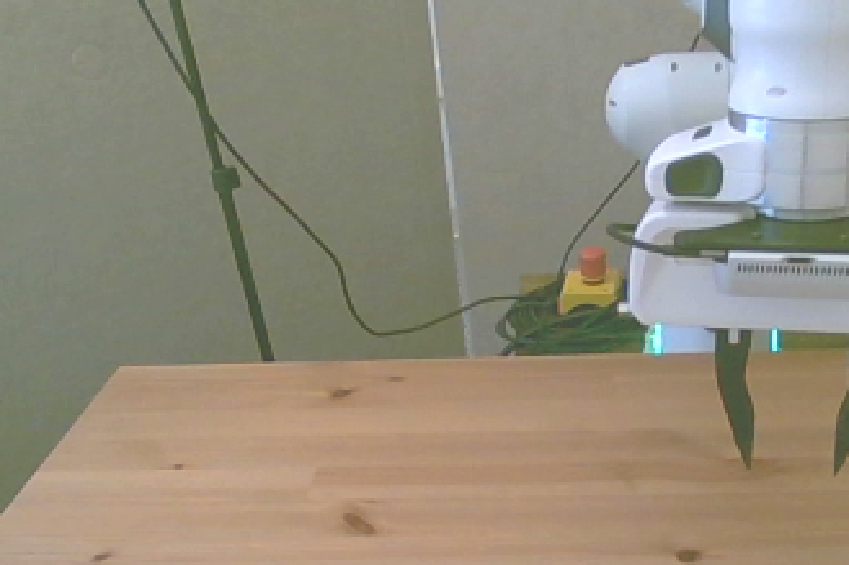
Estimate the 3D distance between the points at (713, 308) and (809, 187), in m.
0.097
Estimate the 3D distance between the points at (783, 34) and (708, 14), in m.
0.081
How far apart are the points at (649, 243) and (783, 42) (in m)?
0.131
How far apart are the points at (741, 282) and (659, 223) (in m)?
0.059
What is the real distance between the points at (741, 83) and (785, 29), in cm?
4.1
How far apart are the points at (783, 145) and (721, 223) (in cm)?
5.9
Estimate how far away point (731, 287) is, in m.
0.588
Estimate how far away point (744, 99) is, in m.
0.529
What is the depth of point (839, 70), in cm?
50.2
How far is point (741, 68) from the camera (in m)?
0.530
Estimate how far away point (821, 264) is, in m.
0.570
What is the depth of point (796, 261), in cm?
57.2
